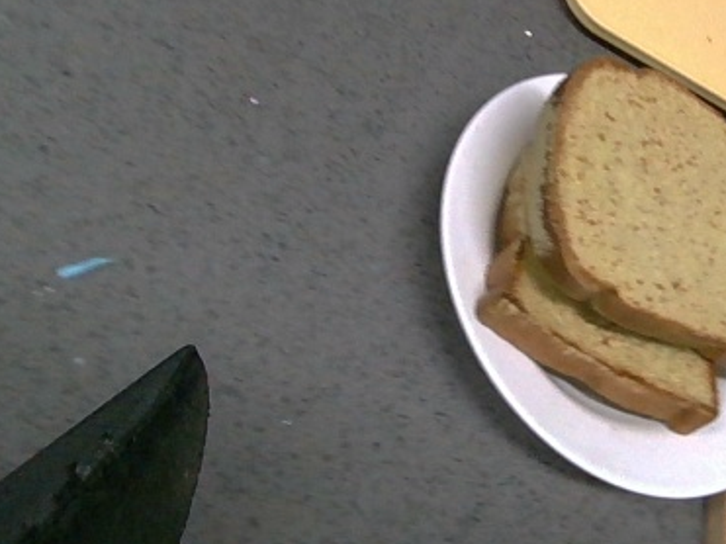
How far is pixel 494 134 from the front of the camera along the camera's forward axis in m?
0.342

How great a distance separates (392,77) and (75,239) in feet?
0.530

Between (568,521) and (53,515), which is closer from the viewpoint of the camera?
(53,515)

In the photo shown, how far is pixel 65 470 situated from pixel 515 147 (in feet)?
0.977

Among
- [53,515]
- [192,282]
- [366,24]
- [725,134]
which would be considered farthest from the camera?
[366,24]

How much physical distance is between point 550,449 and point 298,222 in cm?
13.9

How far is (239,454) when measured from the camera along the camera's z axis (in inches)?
10.87

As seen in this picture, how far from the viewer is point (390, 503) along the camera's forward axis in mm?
289

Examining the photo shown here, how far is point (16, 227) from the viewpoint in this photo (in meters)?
0.277

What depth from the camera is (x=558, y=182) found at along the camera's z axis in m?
0.280

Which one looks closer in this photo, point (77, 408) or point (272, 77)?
point (77, 408)

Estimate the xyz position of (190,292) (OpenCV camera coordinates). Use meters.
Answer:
(-0.061, 0.007, 0.290)

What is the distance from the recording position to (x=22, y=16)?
1.021ft

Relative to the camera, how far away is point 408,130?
35.5cm

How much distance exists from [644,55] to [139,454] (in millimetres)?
419

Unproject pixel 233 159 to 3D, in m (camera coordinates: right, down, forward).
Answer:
(-0.051, -0.045, 0.318)

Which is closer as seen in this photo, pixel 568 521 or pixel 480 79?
pixel 568 521

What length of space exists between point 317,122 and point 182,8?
0.075m

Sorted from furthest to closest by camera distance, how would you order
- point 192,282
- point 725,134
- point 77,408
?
point 725,134, point 192,282, point 77,408

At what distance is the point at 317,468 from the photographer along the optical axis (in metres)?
0.284

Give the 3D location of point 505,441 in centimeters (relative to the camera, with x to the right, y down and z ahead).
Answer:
(5.8, 6.9, 31.6)

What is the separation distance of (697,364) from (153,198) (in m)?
0.231

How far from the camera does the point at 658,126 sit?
0.309 m
